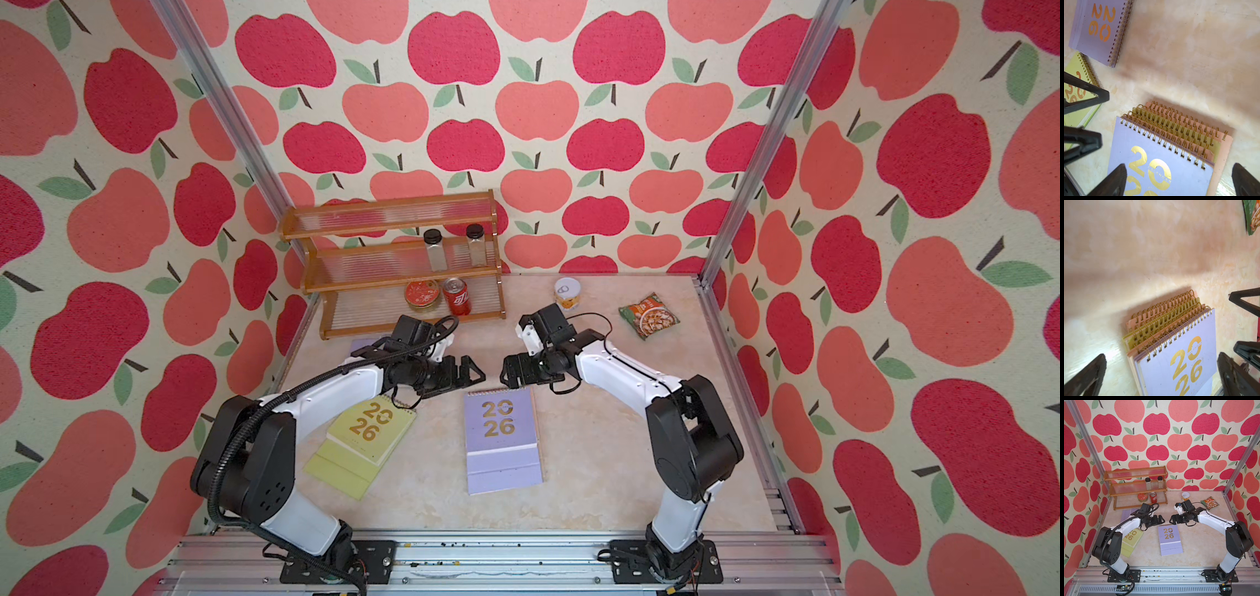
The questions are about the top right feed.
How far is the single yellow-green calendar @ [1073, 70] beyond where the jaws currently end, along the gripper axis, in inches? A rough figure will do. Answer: 10
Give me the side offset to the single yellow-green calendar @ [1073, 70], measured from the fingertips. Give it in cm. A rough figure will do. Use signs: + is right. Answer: -28
